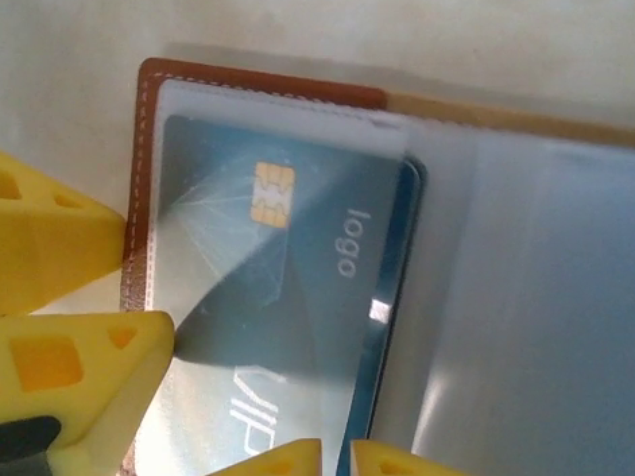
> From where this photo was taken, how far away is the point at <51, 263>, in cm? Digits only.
12.1
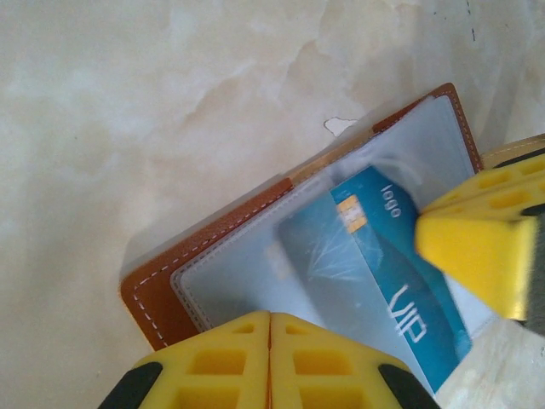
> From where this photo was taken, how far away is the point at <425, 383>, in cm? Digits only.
12.5
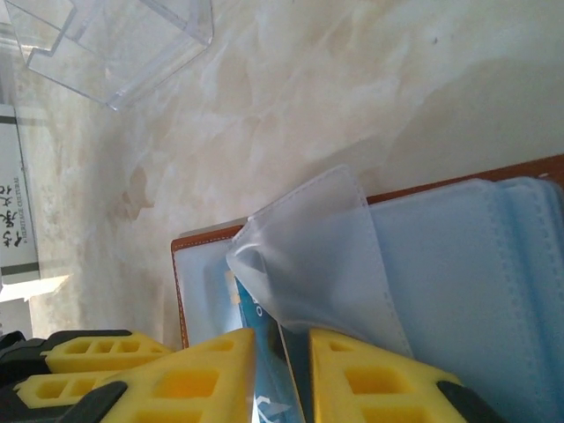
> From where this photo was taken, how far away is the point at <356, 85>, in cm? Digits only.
9.0
